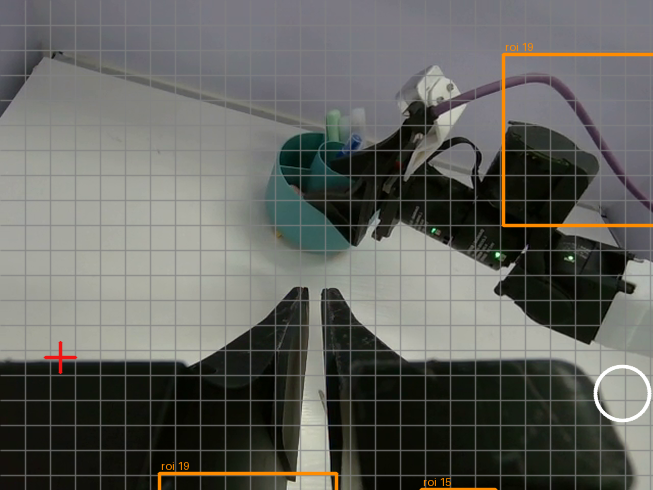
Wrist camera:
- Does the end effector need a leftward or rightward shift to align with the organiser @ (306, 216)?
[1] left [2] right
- [1] left
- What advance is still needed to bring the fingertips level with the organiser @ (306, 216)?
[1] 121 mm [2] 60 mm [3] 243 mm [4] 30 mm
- [3] 243 mm
